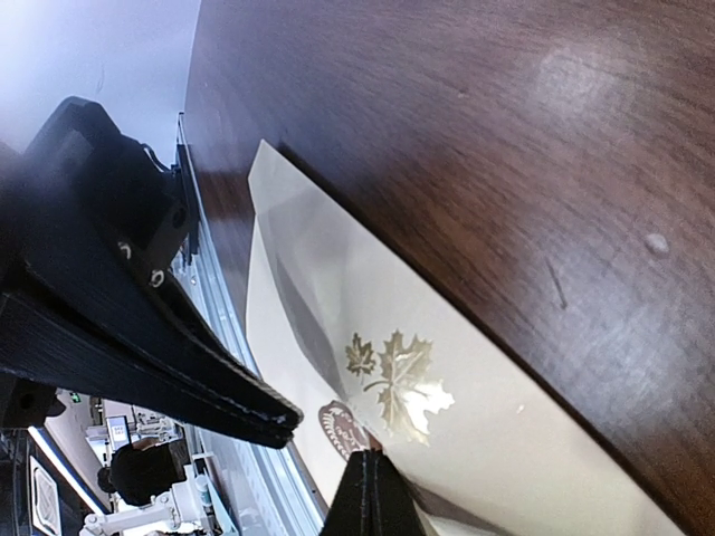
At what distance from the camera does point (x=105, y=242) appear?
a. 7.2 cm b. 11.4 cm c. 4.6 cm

a

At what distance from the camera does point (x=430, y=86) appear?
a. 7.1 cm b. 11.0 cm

a

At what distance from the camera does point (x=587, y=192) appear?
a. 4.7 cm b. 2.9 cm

a

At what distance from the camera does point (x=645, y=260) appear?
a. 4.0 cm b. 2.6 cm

a

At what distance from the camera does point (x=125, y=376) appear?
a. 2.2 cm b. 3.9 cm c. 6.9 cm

c

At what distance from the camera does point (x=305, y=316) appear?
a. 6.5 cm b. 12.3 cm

b

